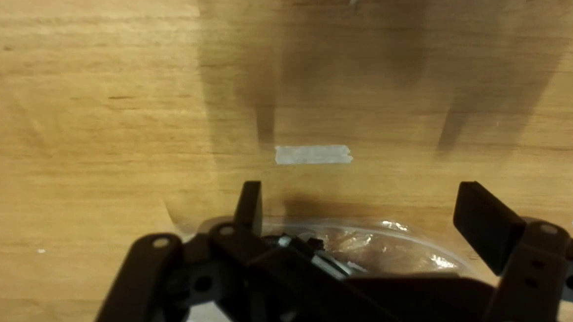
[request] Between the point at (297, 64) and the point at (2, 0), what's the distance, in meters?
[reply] 0.117 m.
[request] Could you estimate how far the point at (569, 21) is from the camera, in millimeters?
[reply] 138 mm.
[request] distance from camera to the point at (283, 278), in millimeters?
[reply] 85 mm.
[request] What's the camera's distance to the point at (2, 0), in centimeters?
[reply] 14.4 cm.
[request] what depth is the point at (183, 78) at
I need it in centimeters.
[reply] 16.3 cm.
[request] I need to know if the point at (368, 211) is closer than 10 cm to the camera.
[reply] No.
